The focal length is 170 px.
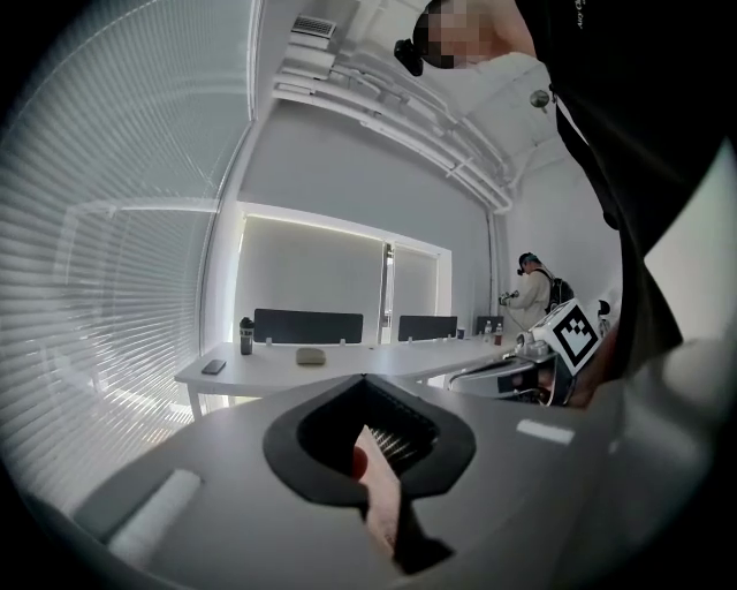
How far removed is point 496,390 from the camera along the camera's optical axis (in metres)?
0.144

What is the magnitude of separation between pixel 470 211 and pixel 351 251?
2154mm

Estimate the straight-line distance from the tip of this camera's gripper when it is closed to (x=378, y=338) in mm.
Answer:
1629

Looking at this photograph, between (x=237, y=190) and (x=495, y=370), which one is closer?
(x=495, y=370)

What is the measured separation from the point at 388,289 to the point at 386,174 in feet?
4.165

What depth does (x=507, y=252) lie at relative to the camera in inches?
103.26

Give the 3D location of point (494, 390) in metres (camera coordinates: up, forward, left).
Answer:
(-0.105, 0.146, -0.139)

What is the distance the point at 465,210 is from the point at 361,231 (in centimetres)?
186.7

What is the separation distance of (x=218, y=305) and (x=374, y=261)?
1376 mm

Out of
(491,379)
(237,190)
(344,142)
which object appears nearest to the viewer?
(491,379)

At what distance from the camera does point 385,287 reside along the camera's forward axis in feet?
5.764

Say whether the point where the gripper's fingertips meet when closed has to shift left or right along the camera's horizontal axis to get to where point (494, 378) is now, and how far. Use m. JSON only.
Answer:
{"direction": "right", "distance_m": 0.129}

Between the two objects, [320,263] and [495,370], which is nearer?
[495,370]

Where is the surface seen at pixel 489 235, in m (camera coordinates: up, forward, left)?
(0.979, 2.570, -2.183)

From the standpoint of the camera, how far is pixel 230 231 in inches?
40.50

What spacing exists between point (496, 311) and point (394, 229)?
2139mm

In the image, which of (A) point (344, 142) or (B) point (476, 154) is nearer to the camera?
(A) point (344, 142)

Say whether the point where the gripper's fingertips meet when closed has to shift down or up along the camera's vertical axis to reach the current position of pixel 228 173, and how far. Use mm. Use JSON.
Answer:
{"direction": "up", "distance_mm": 819}

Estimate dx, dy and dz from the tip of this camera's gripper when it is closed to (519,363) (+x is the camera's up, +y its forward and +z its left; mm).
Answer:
(-25, 33, -160)

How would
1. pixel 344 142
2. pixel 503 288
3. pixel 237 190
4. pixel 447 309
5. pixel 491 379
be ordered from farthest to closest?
pixel 503 288
pixel 447 309
pixel 344 142
pixel 237 190
pixel 491 379

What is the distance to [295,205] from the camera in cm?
126.0

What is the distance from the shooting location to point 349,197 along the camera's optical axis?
1.471 m

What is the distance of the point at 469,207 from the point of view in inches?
93.45

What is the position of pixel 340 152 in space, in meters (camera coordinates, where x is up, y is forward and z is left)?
(1.402, 1.468, 0.244)

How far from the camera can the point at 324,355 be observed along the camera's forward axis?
3.087ft

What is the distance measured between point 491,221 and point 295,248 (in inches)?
124.63

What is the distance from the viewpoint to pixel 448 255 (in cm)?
203.5
